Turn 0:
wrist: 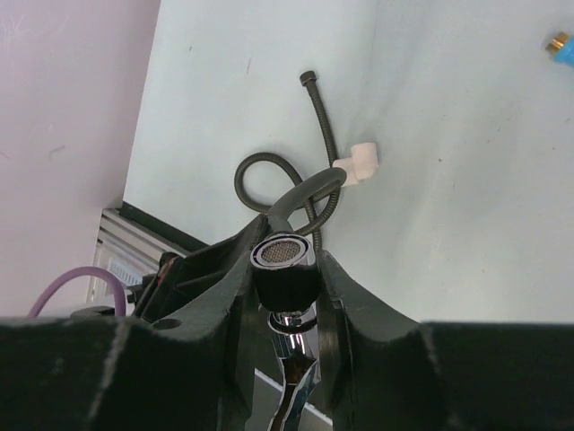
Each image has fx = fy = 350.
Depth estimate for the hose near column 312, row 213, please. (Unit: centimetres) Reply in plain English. Looks like 51.0 centimetres.
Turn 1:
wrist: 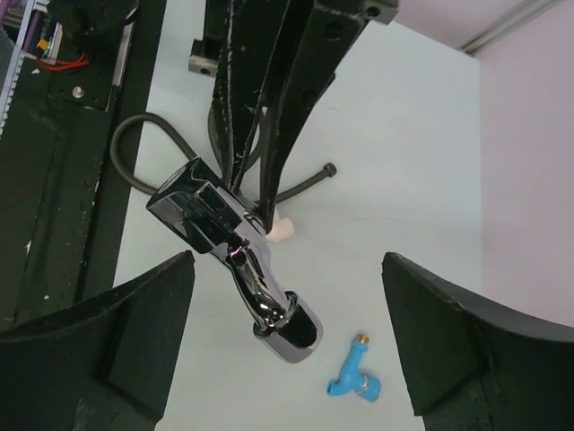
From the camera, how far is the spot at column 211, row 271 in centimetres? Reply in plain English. Roughly 51.9 centimetres.
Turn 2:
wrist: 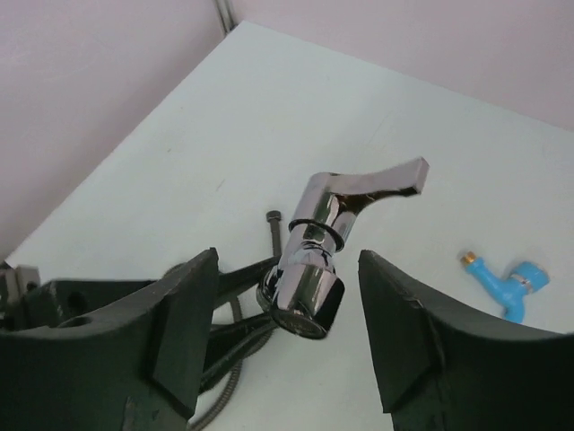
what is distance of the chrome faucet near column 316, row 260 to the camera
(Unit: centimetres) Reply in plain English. 15.3 centimetres, roughly.
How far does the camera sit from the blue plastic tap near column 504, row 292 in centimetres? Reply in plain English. Close to 45.9 centimetres.
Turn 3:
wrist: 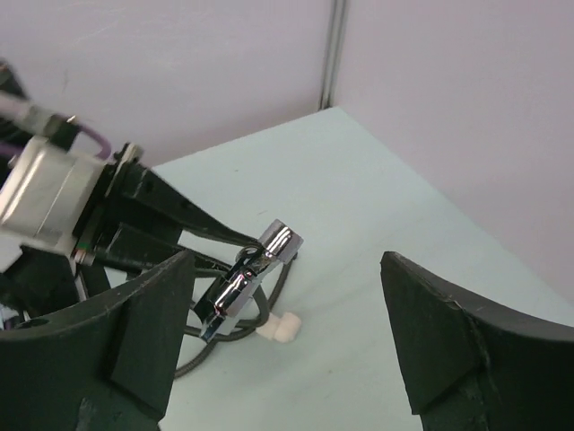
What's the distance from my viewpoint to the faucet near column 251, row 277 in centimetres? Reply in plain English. I'd estimate 21.8 centimetres.
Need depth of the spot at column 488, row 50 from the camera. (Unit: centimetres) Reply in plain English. It's 59.1 centimetres away.
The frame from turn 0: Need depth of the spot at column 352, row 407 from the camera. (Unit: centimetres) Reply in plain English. Maybe 7.1 centimetres.
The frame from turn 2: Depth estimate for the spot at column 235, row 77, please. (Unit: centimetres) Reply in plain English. Around 73.3 centimetres.
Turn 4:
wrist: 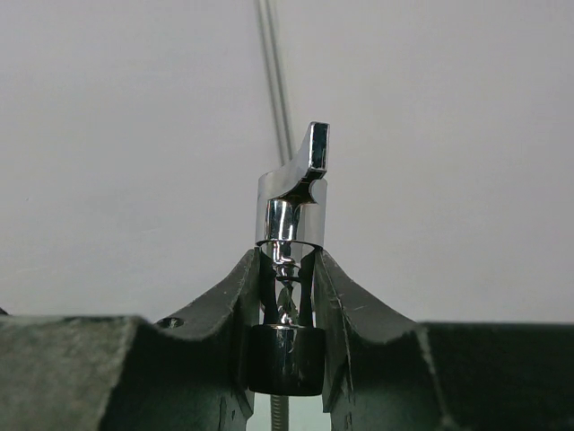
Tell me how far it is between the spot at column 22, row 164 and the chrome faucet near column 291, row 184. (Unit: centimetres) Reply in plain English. They're about 63.2 centimetres apart.
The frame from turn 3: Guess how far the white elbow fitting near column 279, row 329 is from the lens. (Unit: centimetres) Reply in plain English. Somewhere near 54.4 centimetres.
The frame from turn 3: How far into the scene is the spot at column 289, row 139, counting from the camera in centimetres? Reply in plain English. The camera is 89.4 centimetres from the spot at column 289, row 139.
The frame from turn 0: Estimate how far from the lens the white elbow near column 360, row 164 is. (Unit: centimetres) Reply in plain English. Depth: 45.8 centimetres.
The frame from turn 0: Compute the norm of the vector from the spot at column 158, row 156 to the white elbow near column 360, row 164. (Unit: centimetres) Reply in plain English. ~41.9 centimetres
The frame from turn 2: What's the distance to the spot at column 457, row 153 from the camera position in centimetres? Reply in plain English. I'd estimate 58.5 centimetres.
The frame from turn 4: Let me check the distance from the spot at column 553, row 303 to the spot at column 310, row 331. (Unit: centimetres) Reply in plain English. Roughly 44.1 centimetres.
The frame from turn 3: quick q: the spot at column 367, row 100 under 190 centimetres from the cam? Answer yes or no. yes
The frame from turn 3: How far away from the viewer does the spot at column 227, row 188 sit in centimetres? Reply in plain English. Roughly 77.5 centimetres.
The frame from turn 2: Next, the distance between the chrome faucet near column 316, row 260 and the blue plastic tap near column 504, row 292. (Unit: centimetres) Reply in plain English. Roughly 41.6 centimetres.
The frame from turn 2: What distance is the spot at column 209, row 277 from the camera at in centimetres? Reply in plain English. Looks like 13.5 centimetres.
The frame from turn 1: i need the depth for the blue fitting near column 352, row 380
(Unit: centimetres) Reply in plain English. 56.0 centimetres or so.
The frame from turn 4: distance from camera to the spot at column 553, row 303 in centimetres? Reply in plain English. It's about 41.9 centimetres away.
